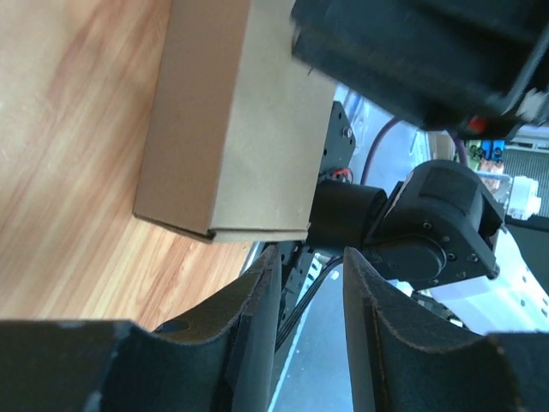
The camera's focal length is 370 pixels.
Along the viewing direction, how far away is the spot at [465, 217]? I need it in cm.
22.4 cm
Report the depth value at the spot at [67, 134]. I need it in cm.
15.3 cm
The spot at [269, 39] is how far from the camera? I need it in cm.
16.7 cm
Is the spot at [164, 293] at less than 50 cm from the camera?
yes
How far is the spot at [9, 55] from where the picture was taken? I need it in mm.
133 mm
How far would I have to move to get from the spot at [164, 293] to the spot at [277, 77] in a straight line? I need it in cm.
13.0 cm
